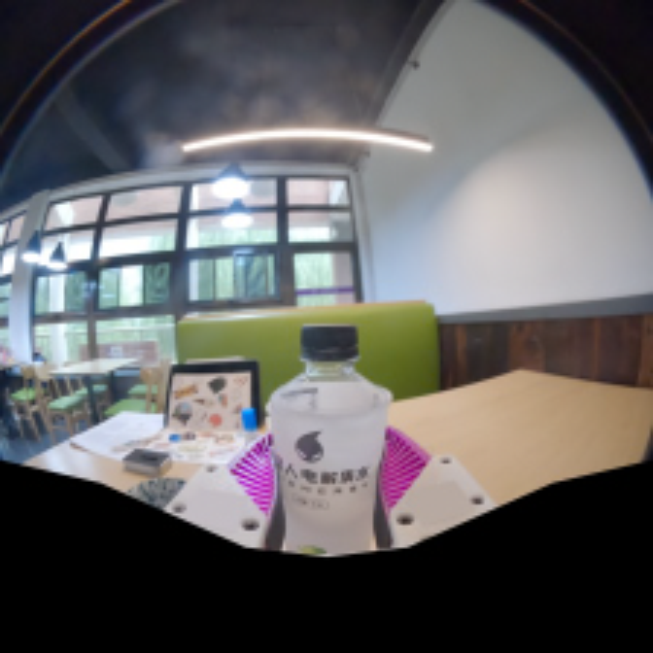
Which has the larger distance to the camera, the green bench backrest at <395, 339> or the small framed stand-up sign at <211, 400>?
The green bench backrest.

What's the distance between the green bench backrest at <395, 339> and point <266, 330>? No need to be exact. Spell it out.
Sixty-two centimetres.

whether point <249, 415> is farther from the viewer than point <141, 255>
No.

Depth to point <138, 214>, please. No need to be exact. Spell it out.
Two hundred thirty-seven centimetres.

